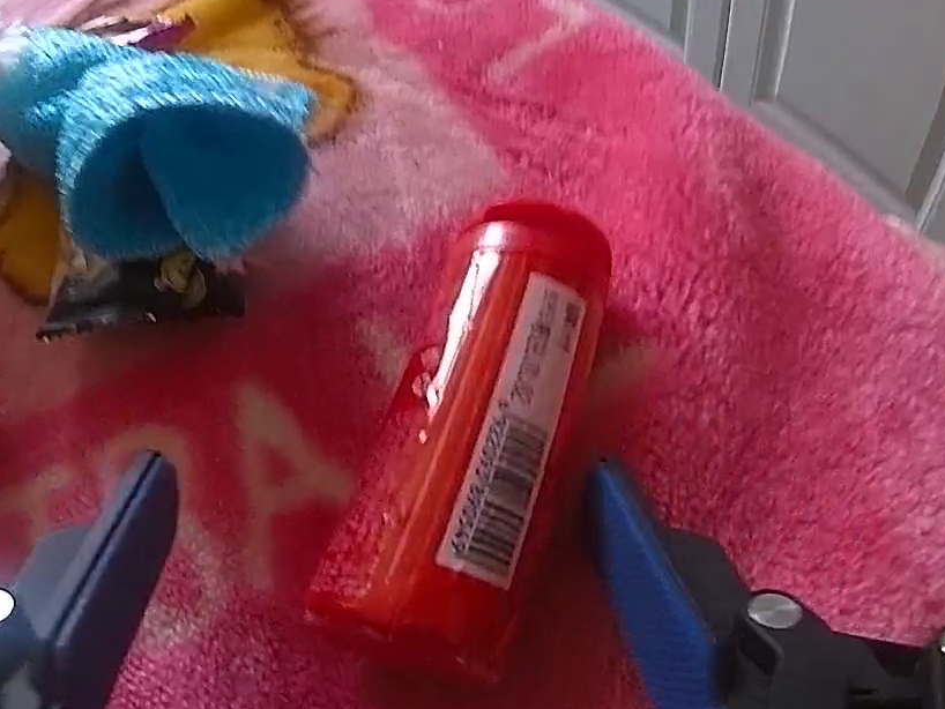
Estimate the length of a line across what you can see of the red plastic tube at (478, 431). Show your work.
True size ~ 3.3 cm
Edge pixels: (395, 398), (572, 469)
Size in the image = sqrt((572 - 395)**2 + (469 - 398)**2) = 191 px
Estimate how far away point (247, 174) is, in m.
0.15
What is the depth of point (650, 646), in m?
0.08
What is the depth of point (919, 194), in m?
0.59
